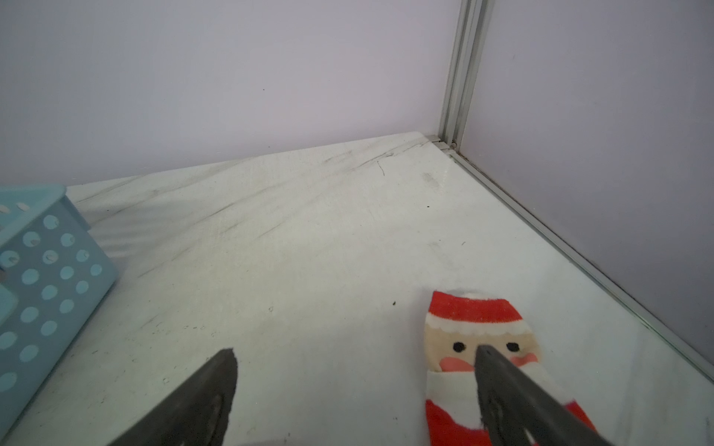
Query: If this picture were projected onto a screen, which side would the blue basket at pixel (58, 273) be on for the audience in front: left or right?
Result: left
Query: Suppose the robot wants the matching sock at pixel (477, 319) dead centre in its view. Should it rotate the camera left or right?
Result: right
